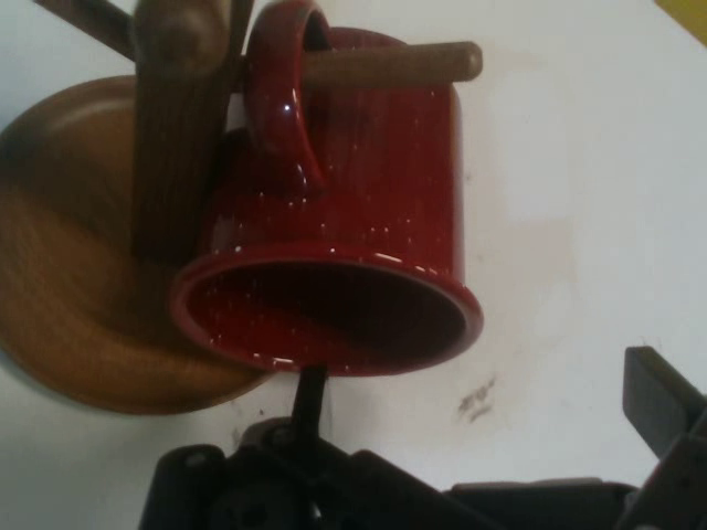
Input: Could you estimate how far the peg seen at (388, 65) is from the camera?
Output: 157 mm
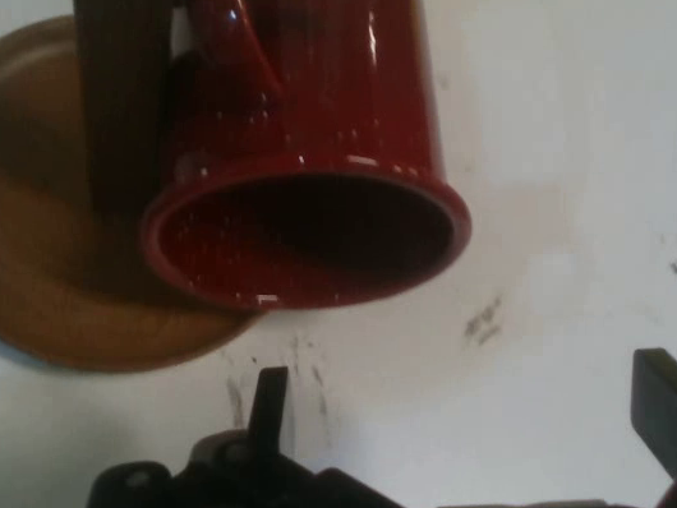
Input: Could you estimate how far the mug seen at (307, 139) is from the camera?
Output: 194 mm
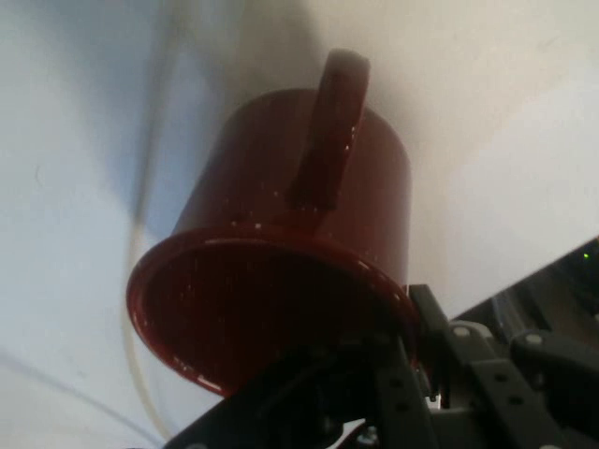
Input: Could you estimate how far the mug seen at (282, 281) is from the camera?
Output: 224 mm
